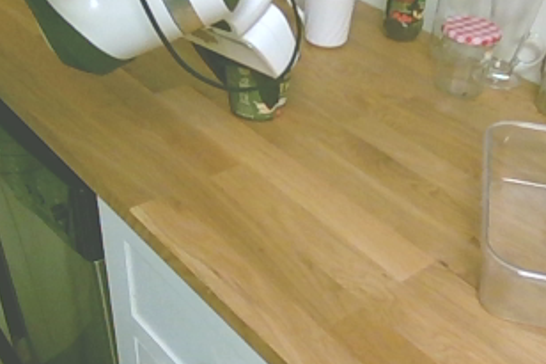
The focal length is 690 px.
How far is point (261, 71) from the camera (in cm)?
78.8
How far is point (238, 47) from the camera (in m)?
0.75
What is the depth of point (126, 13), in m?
0.57
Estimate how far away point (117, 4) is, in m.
0.56
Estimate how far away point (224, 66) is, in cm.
86.9
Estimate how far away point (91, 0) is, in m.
0.56
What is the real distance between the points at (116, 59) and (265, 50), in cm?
16.3
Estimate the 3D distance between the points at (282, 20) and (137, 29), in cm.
18.1
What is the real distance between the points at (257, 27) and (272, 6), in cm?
2.8
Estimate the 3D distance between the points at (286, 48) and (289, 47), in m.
0.006
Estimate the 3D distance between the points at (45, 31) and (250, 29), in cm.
20.5
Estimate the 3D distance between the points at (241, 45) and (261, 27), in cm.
4.7
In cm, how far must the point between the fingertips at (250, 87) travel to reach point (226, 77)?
3.5
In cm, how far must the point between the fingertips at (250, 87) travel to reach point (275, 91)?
4.6
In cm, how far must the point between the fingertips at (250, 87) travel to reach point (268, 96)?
5.0
